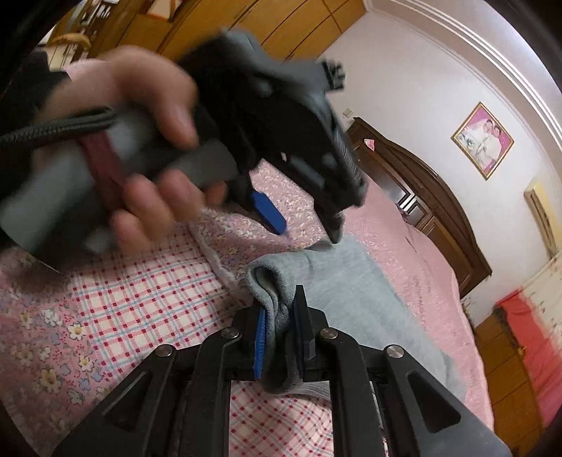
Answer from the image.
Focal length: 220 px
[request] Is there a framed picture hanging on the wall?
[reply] Yes, there is.
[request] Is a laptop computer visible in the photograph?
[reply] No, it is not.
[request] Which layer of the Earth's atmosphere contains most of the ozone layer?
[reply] The stratosphere.
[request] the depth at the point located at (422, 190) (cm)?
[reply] approx. 183.8 centimetres
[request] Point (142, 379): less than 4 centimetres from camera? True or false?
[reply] false
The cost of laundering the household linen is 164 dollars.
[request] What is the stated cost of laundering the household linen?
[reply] The stated cost is 164 dollars.
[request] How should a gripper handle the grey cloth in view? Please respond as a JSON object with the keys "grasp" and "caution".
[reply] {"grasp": "Pinch a raised fold of the fabric gently between the jaws.", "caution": "Lift slowly so that the fabric does not snag or drag the material beneath it."}
